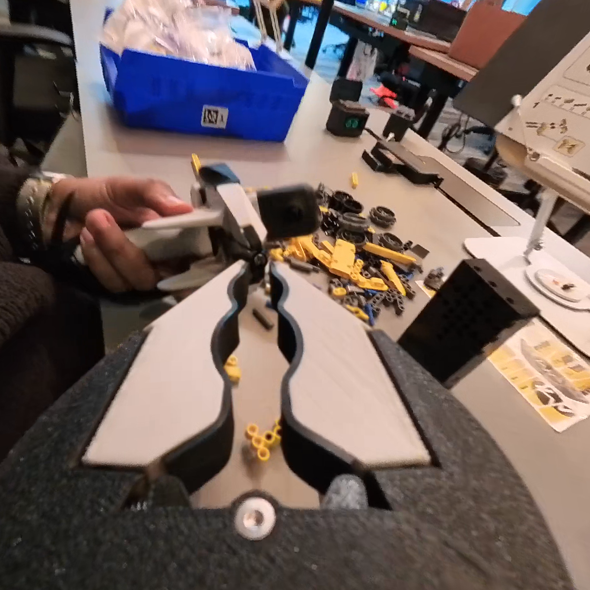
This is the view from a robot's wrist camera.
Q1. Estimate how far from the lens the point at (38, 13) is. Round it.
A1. About 113cm.

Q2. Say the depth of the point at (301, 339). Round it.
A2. About 9cm.

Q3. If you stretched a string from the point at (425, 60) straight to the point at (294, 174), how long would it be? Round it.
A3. About 205cm.

